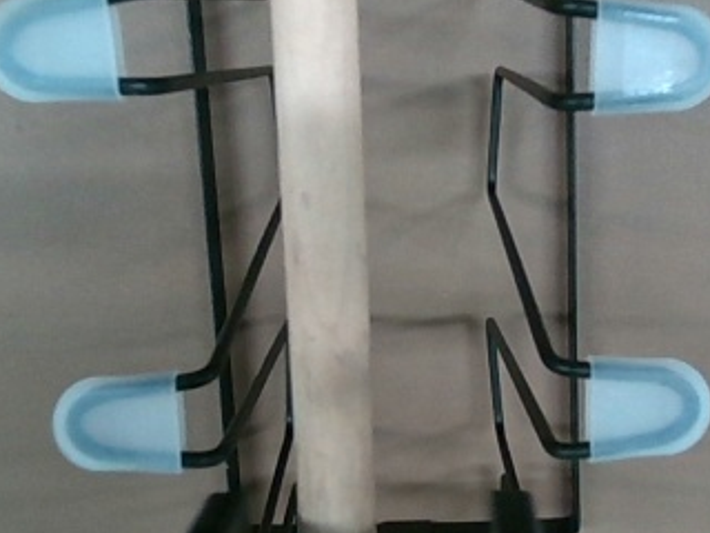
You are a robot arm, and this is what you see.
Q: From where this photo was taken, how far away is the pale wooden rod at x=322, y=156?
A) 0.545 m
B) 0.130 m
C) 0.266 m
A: B) 0.130 m
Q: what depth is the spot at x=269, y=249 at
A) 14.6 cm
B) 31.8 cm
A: B) 31.8 cm
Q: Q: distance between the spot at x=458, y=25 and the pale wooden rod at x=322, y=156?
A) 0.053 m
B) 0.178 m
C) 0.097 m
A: B) 0.178 m
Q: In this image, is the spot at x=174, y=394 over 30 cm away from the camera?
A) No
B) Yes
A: A) No
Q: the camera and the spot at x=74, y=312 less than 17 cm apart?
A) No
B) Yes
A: A) No
